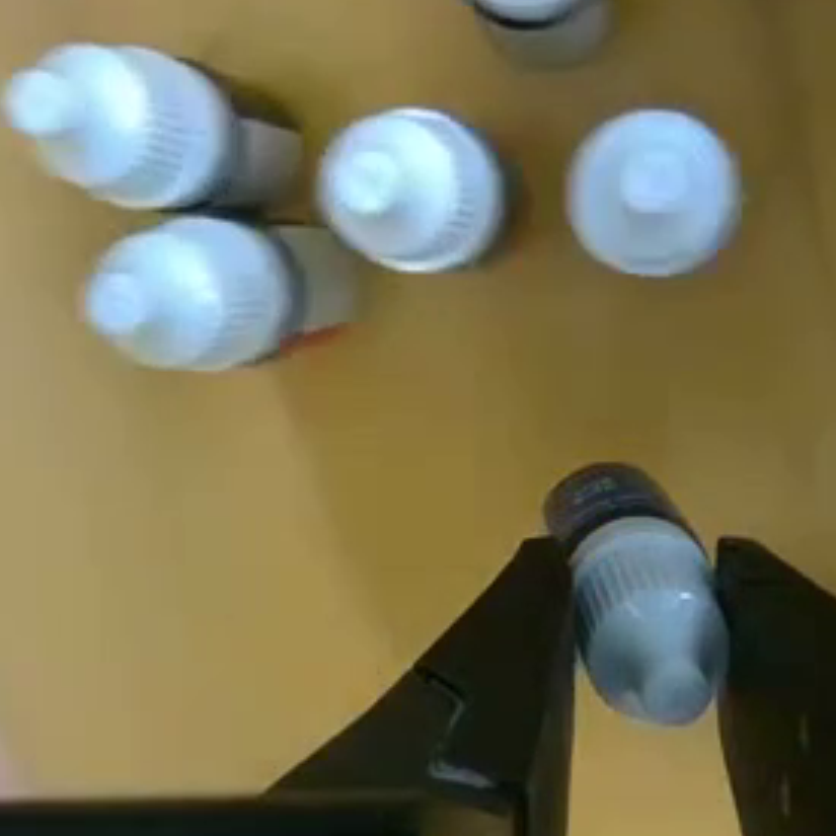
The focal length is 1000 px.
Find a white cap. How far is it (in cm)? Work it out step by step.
Pixel: (655, 177)
Edges: (566, 193), (740, 193)
Size in pixels = 740 - 566 = 174 px
True size ≈ 1.8 cm
Depth = focal length · true size / size in pixels = 1000 · 1.8 / 174 = 10.3 cm
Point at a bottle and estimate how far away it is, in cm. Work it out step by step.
Pixel: (135, 126)
Edges: (126, 204), (175, 60)
Size in pixels = √((175 - 126)² + (204 - 60)²) = 152 px
True size ≈ 1.7 cm
Depth = focal length · true size / size in pixels = 1000 · 1.7 / 152 = 11.2 cm
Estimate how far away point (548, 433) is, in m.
0.15
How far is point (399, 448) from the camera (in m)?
0.15
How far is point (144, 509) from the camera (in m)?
0.16
